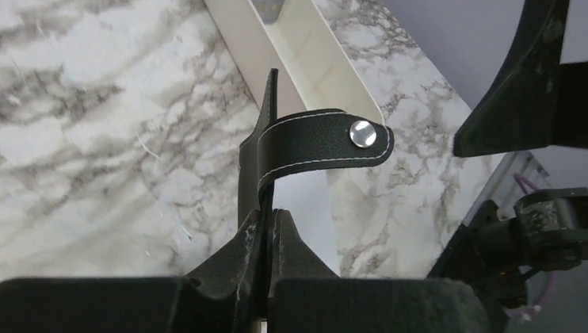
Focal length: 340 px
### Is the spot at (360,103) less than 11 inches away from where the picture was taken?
No

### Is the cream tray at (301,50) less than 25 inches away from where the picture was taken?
Yes

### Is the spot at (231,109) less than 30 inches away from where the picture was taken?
Yes

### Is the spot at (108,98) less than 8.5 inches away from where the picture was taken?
No

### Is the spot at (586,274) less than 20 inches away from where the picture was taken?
No

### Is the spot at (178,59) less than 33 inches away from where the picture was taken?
Yes

